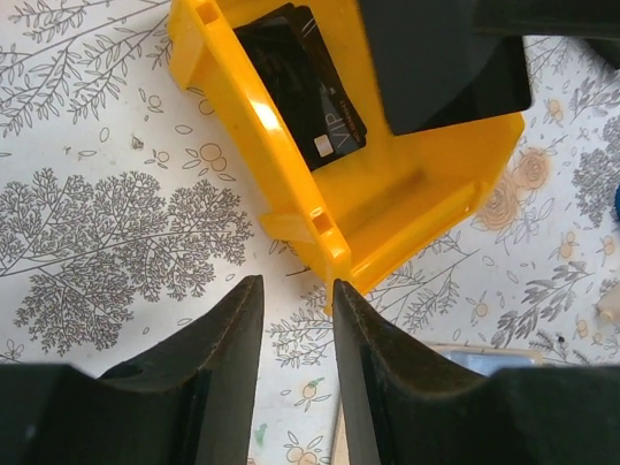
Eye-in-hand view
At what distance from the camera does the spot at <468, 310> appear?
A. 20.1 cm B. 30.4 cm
B
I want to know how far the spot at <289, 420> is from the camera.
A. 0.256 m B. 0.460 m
A
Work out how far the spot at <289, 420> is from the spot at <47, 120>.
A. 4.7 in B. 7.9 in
B
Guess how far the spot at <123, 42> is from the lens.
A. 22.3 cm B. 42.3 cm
A
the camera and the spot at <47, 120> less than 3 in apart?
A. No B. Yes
A
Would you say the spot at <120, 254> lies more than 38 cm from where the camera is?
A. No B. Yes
A
